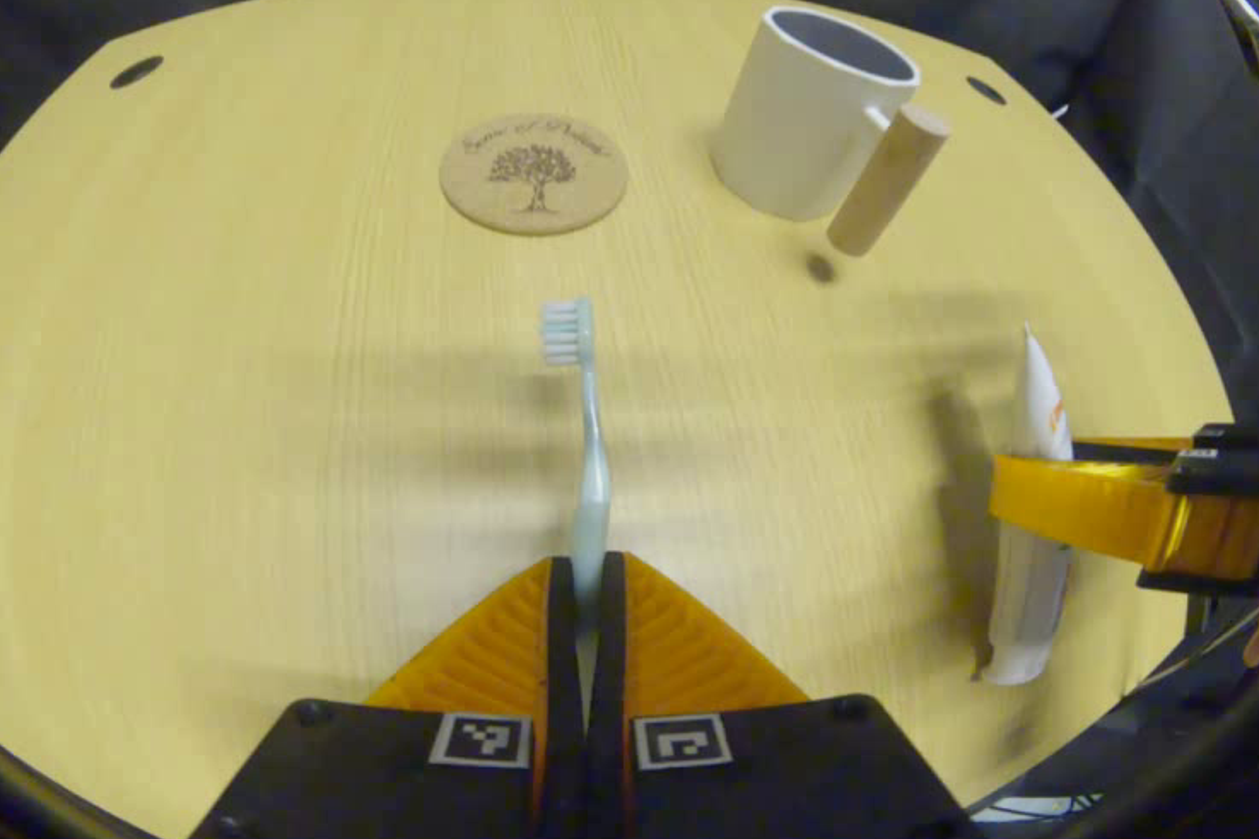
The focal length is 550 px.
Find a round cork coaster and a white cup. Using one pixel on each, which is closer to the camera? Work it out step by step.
Round cork coaster: pixel (530, 175), depth: about 24.9 cm
White cup: pixel (827, 86), depth: about 19.6 cm
Comparison: 19.6 < 24.9
Answer: white cup
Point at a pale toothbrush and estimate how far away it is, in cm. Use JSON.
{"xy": [568, 316], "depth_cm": 15.5}
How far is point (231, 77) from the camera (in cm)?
30.8
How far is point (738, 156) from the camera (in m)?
0.255
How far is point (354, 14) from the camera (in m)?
0.372
